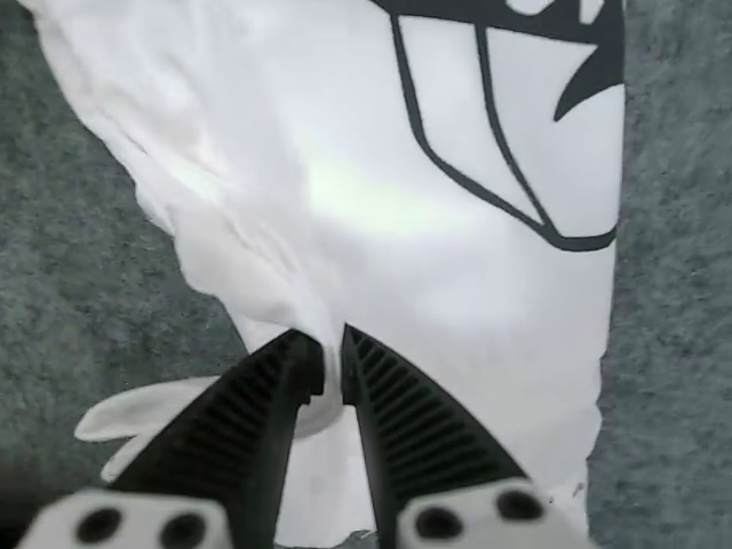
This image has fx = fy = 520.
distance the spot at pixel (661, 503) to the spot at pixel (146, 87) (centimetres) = 24.5
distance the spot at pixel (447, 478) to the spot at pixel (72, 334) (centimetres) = 15.3
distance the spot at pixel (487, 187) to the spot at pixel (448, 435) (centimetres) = 7.8
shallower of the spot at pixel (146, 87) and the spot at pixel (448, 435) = spot at pixel (448, 435)
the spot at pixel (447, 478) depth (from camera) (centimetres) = 8.4
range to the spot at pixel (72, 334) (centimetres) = 18.3
